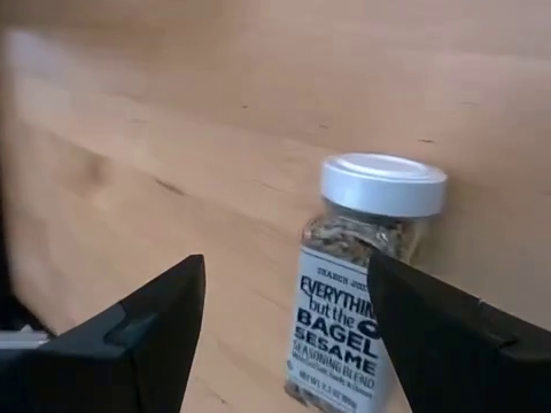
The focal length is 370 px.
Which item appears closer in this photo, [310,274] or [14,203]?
[310,274]

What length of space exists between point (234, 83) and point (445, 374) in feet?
0.59

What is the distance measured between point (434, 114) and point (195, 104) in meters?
0.14

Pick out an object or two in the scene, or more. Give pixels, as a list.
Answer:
- white-lidded spice jar (363,286)

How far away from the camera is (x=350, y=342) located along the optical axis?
143mm

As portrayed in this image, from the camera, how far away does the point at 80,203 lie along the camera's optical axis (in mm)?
339

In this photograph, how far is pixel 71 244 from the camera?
0.37m

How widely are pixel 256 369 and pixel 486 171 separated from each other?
7.07 inches

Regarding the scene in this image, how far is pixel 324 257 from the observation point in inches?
5.60

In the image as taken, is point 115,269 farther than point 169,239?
Yes

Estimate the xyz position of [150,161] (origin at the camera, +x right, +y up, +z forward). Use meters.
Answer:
(-0.090, 0.033, 0.265)

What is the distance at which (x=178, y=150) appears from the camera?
0.807 ft

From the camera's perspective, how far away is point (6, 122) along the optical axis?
40.4cm

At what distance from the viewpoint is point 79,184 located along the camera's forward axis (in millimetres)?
332

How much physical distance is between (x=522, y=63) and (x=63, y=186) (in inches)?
14.47

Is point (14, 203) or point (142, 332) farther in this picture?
point (14, 203)

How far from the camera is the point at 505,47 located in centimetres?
13.5

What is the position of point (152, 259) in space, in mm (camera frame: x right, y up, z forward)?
(-97, -42, 288)
